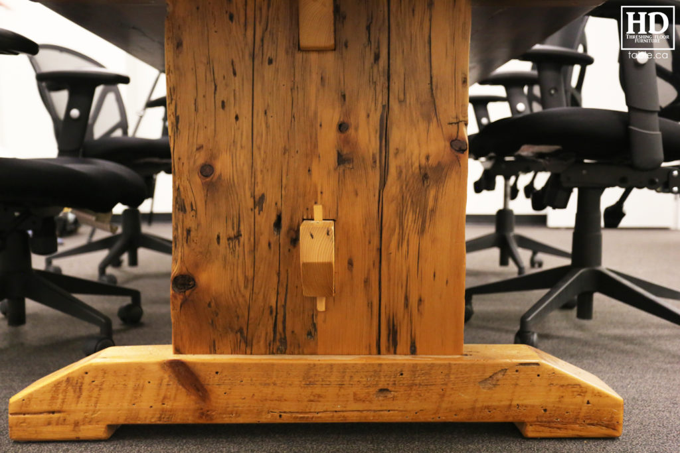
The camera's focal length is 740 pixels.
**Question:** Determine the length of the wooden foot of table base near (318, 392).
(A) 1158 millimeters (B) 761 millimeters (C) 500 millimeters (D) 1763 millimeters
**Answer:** (B)

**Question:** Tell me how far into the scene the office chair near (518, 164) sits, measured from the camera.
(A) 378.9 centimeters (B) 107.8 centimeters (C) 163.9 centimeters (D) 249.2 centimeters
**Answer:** (C)

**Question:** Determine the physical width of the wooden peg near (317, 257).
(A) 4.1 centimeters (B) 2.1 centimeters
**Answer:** (A)

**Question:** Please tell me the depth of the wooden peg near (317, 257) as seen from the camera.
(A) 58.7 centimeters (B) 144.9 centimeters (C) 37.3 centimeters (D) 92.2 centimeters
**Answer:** (D)

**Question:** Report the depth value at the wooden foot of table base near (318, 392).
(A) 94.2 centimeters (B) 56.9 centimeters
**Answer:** (A)

